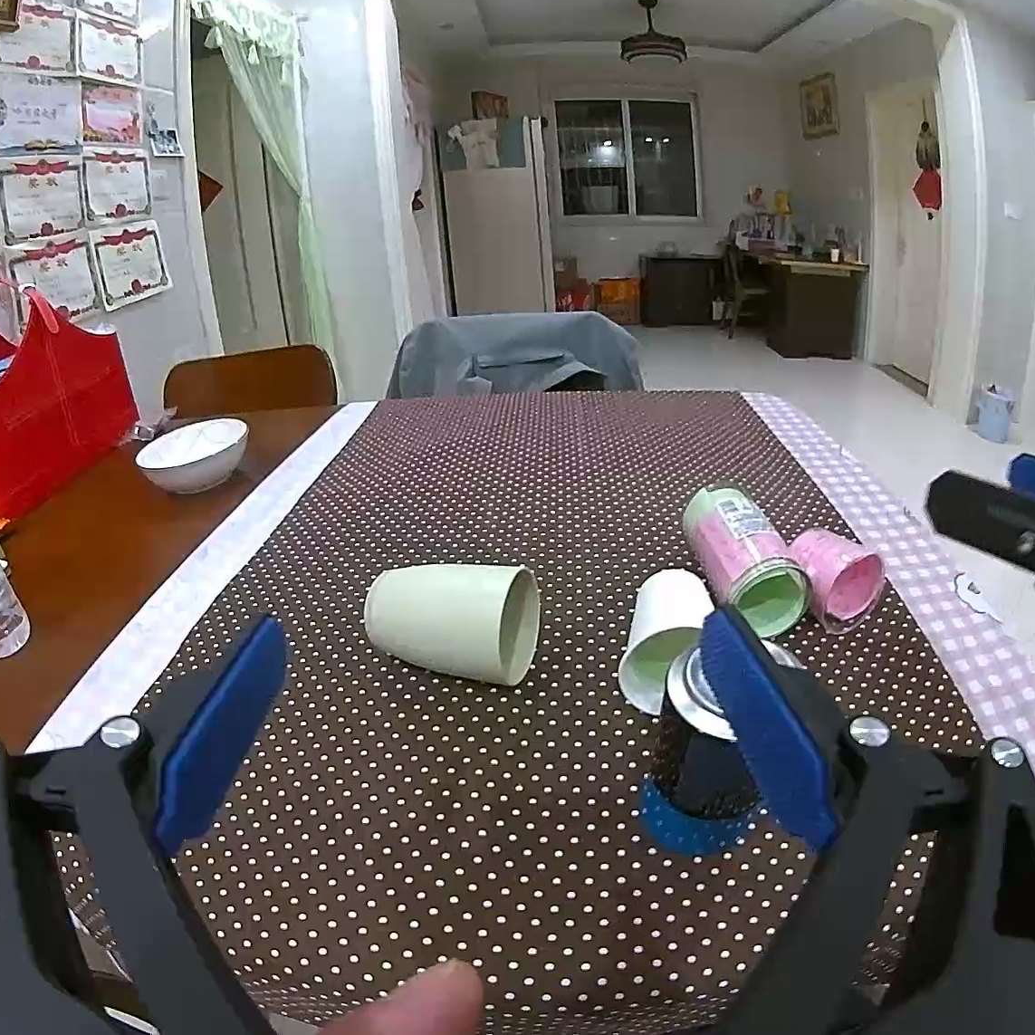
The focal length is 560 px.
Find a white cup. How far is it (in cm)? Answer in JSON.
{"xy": [453, 619], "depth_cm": 33.1}
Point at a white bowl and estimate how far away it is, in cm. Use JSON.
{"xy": [192, 468], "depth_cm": 64.3}
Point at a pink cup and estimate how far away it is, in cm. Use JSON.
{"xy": [846, 575], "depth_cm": 34.2}
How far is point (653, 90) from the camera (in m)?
4.13
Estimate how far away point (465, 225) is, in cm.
377.8
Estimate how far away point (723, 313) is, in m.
4.46
